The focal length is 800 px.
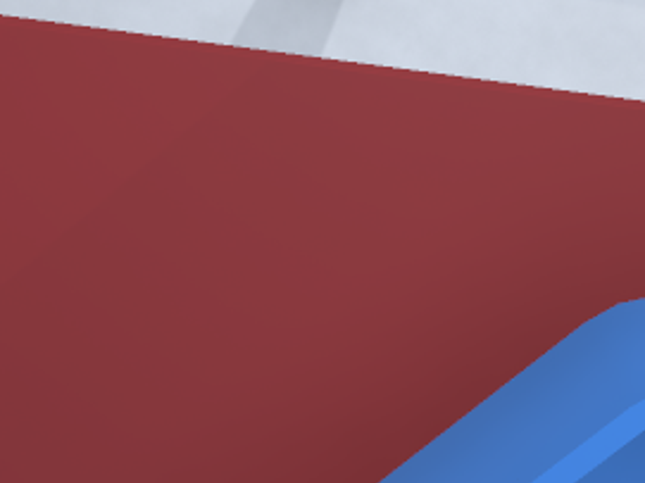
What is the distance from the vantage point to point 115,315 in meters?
0.184

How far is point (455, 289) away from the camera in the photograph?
0.170 meters

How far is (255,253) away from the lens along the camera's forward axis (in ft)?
0.578

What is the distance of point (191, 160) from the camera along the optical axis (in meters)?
0.175

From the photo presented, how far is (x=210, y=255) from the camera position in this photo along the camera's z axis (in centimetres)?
17.8

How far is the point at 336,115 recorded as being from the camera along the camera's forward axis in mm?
168

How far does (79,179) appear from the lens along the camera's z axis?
18.0cm

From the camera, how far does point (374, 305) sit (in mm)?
174
